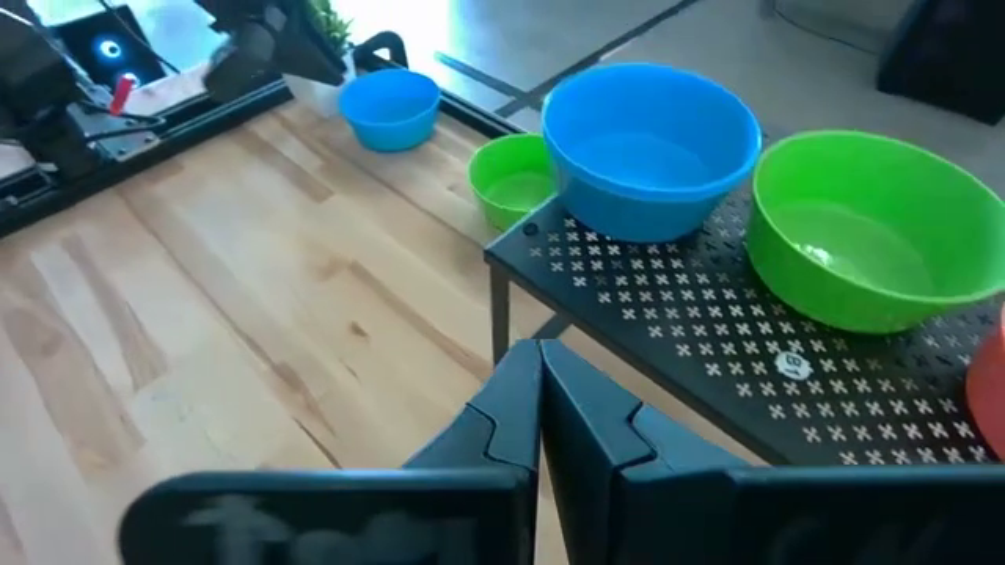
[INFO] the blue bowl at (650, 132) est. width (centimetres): 11.2
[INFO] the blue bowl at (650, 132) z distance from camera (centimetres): 33.6
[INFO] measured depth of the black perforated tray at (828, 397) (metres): 0.233
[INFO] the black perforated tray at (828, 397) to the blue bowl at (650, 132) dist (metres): 0.190
